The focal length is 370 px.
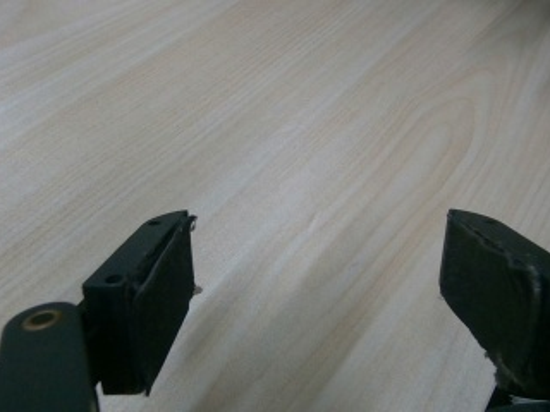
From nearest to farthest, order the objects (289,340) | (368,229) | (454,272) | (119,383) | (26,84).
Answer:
1. (119,383)
2. (454,272)
3. (289,340)
4. (368,229)
5. (26,84)

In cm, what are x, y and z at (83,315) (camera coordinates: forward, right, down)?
(6.5, -3.3, 1.9)

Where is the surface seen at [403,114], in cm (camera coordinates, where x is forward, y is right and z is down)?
(17.4, 6.1, -4.4)

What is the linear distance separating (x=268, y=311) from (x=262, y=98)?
3.81 inches

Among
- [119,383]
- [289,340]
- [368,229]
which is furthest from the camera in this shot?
[368,229]

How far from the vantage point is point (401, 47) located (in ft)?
0.656

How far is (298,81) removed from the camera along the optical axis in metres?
0.179

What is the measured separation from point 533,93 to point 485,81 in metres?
0.026

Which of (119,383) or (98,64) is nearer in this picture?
(119,383)

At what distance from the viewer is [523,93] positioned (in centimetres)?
19.1

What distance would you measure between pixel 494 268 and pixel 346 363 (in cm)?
6.1

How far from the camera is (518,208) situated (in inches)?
6.03

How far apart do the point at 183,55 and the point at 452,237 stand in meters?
0.150

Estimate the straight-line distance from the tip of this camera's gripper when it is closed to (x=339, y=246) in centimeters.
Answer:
2.7

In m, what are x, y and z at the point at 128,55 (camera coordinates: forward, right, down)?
(0.178, -0.069, -0.071)

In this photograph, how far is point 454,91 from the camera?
186 mm

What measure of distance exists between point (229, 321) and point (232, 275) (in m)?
0.016

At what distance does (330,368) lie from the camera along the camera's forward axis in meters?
0.116

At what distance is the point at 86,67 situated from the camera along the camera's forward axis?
0.171 metres

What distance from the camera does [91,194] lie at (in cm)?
13.9

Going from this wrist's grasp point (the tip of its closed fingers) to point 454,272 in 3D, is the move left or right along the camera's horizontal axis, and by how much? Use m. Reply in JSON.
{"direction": "right", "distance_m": 0.029}

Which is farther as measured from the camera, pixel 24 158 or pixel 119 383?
pixel 24 158

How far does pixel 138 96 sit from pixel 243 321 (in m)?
0.108

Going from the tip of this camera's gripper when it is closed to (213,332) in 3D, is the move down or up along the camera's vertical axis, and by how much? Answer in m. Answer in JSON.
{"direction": "down", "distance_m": 0.032}

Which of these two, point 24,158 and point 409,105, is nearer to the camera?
point 24,158

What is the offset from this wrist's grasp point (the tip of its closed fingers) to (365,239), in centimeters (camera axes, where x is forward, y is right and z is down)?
(2.6, 2.0, 0.5)

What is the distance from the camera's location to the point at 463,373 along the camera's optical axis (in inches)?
4.66
